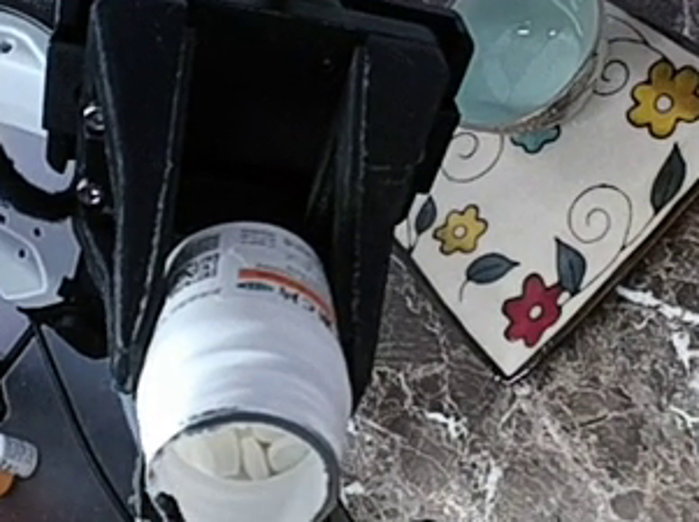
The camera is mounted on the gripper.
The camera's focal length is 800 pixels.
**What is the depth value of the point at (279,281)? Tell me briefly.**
Looks like 0.125 m.

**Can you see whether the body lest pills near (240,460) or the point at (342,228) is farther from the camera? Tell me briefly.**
the point at (342,228)

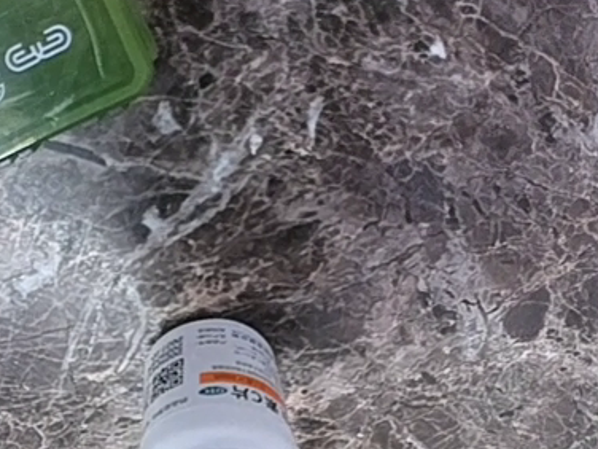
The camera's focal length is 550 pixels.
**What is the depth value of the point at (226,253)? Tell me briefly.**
Looks like 0.122 m.

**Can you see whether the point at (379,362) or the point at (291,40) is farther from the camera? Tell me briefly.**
the point at (379,362)

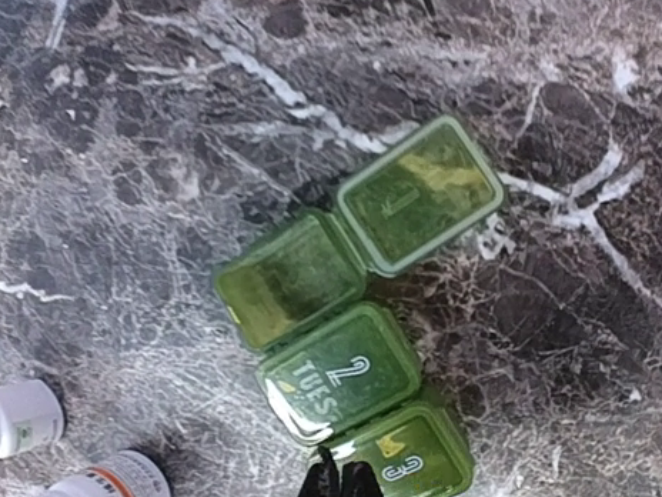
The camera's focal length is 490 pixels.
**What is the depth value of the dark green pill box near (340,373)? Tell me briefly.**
Looks like 0.125 m.

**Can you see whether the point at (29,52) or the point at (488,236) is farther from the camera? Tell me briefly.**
the point at (29,52)

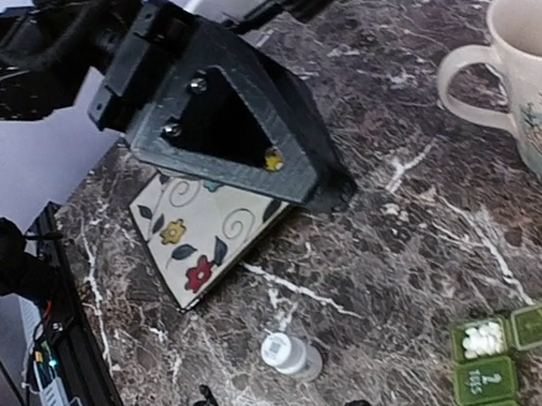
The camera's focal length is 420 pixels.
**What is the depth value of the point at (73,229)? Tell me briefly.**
Looks like 0.628 m.

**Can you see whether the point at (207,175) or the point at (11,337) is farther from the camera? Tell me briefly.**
the point at (11,337)

